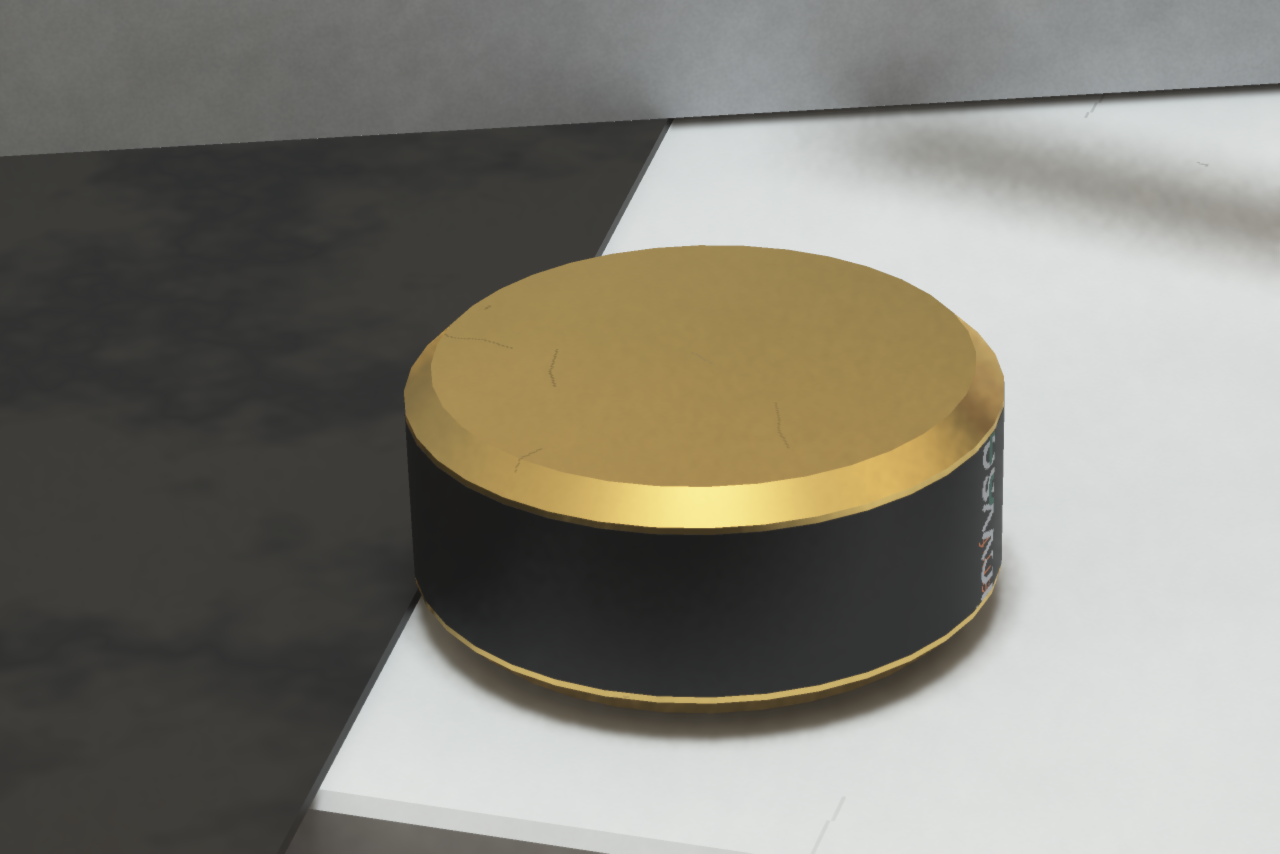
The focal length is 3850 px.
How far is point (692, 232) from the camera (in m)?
0.671
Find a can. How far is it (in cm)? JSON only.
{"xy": [706, 477], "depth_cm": 51.1}
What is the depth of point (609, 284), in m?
0.566
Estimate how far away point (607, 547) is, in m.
0.511
